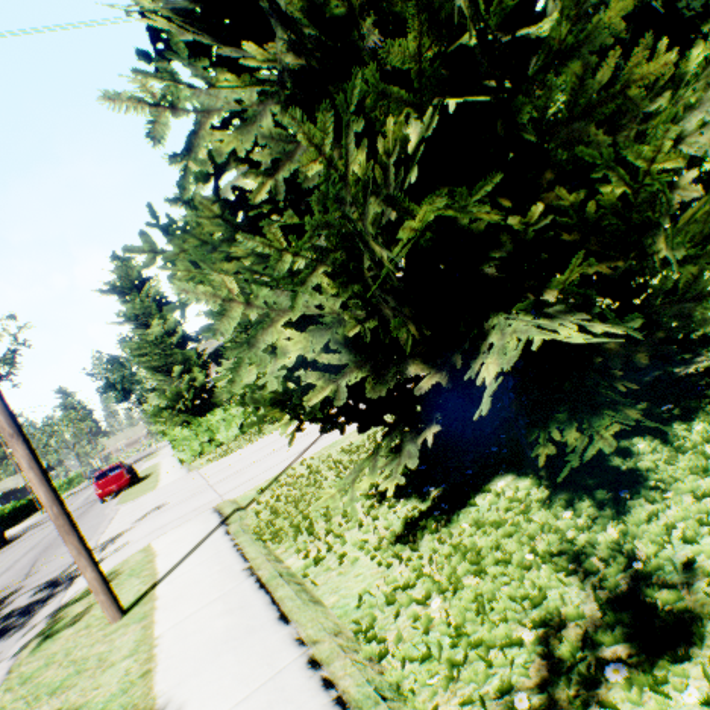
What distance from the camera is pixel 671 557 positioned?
280 cm

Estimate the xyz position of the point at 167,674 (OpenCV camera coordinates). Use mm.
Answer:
(-1636, 2817, 4212)

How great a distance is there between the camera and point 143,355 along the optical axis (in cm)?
2844

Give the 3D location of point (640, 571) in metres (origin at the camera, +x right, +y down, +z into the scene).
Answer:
(1.71, 1.29, 2.74)

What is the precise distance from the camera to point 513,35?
3364 millimetres

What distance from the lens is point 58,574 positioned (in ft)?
39.0

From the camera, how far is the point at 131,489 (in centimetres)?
2542

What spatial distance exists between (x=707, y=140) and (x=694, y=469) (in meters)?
2.63

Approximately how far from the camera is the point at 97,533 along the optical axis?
15.7 m

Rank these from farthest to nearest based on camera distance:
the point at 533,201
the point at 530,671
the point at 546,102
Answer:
the point at 533,201 → the point at 546,102 → the point at 530,671

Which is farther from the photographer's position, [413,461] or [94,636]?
[94,636]

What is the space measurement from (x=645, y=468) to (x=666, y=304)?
4.65 ft

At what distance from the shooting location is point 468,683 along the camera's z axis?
261cm

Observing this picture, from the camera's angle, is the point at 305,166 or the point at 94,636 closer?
the point at 305,166

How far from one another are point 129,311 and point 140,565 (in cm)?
2210

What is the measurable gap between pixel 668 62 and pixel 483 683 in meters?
3.48

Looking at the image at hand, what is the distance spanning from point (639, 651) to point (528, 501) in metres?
1.94

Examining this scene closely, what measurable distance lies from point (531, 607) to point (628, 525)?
907mm

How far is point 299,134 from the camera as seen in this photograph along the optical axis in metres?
2.21

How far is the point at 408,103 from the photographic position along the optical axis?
10.2ft

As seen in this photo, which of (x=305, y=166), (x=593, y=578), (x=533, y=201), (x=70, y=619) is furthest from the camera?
(x=70, y=619)

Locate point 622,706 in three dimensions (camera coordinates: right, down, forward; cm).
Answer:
(122, 160, 206)
